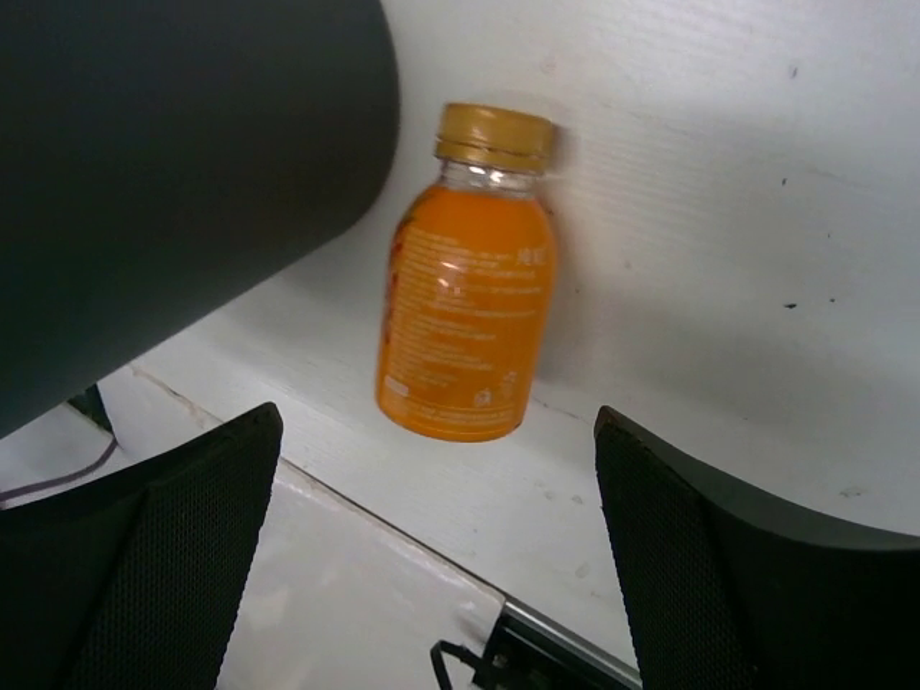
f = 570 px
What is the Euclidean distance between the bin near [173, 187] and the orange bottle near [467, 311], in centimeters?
9.5 centimeters
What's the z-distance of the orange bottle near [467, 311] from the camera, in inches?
7.5 inches
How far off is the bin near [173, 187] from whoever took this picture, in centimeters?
14.7 centimeters
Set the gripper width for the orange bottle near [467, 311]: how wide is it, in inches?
2.3 inches
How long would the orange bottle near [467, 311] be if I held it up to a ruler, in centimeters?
11.7 centimeters
